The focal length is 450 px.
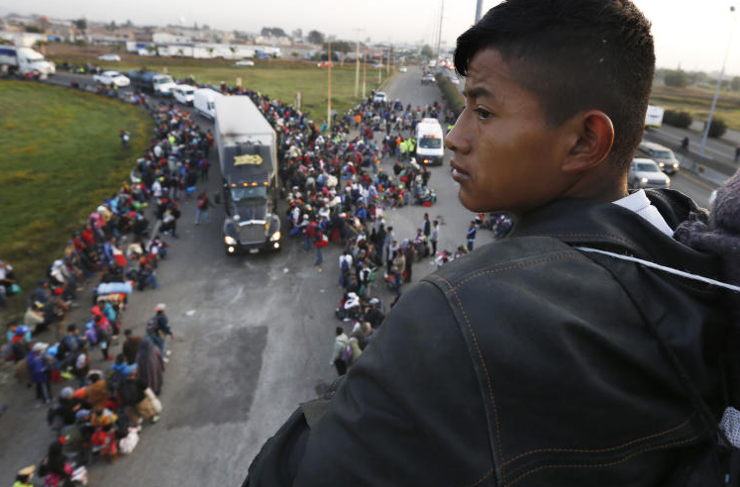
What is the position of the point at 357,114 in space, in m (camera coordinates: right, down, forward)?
(-1.09, -11.57, 39.43)

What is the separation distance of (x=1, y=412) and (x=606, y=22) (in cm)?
1265

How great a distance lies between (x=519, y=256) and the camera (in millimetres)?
1098

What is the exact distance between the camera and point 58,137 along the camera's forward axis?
3421 cm

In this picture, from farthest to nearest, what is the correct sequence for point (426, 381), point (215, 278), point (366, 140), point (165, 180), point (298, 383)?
point (366, 140), point (165, 180), point (215, 278), point (298, 383), point (426, 381)

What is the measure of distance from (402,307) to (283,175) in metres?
23.8

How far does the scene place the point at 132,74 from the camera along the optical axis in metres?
53.2

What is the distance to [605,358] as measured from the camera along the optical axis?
1.00m

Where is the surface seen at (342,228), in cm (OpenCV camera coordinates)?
(-104, -62, 1733)

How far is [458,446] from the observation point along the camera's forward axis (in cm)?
98

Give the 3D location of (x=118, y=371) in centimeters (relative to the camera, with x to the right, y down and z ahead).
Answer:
(-521, 264, 976)

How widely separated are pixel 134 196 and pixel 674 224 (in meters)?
21.9

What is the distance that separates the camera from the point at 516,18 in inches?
56.3

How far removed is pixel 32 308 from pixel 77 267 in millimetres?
2785

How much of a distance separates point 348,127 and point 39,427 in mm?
31874

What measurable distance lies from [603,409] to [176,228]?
20006 mm

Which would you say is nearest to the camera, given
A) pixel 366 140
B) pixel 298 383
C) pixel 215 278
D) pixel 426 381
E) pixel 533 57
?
pixel 426 381

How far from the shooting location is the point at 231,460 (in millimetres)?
8765

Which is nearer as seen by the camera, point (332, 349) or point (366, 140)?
point (332, 349)

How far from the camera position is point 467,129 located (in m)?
1.57

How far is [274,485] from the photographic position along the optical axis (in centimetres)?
121

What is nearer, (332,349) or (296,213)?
(332,349)

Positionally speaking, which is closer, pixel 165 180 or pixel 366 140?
pixel 165 180
